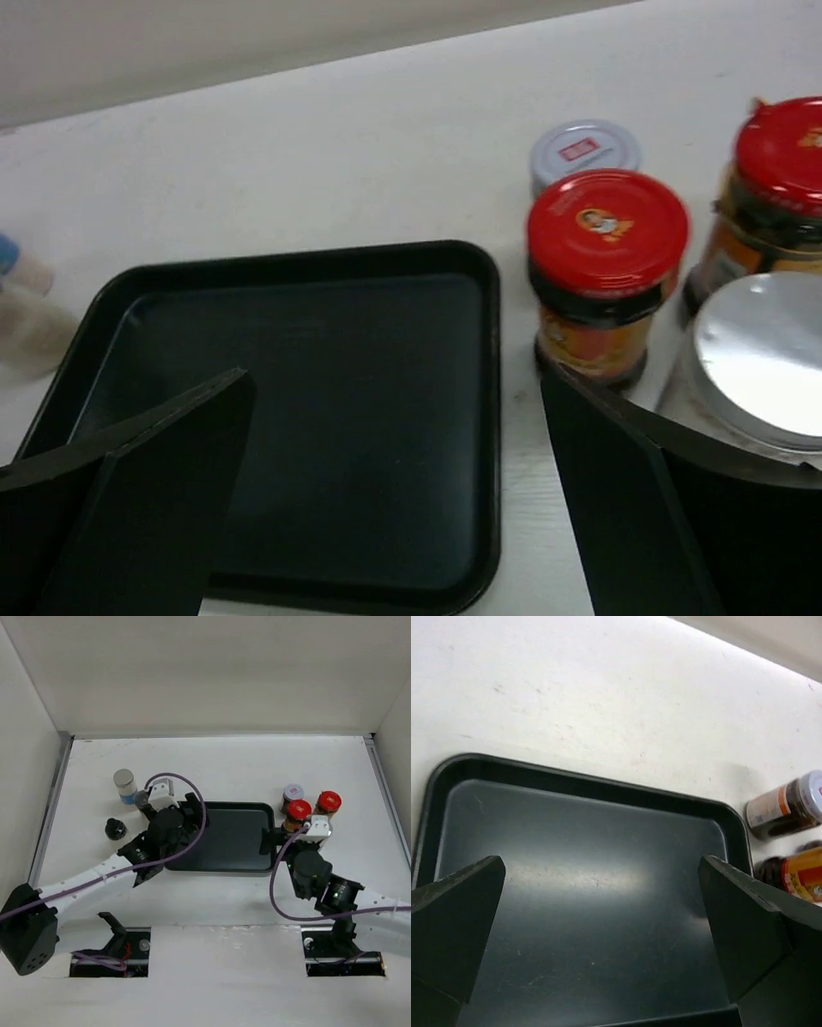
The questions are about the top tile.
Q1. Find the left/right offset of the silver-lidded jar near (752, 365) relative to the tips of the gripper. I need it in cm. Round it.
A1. right by 11 cm

